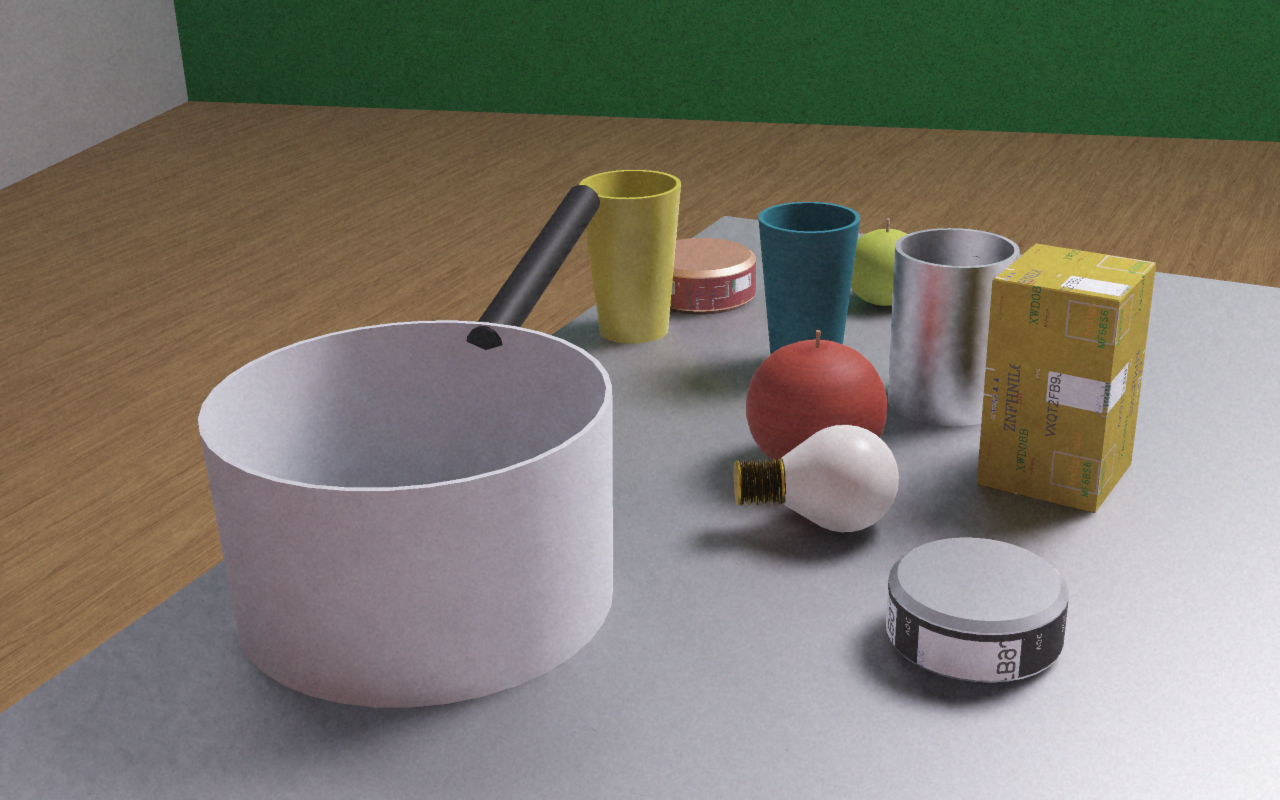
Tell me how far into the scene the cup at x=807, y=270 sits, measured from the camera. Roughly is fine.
100 cm.

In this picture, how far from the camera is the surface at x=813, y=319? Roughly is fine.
102 cm.

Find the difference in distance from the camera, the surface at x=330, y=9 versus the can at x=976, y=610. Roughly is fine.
385 cm.

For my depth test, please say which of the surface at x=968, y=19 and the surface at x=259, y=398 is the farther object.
The surface at x=968, y=19.

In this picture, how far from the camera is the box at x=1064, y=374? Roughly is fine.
84 cm.

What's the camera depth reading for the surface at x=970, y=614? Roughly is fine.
70 cm.

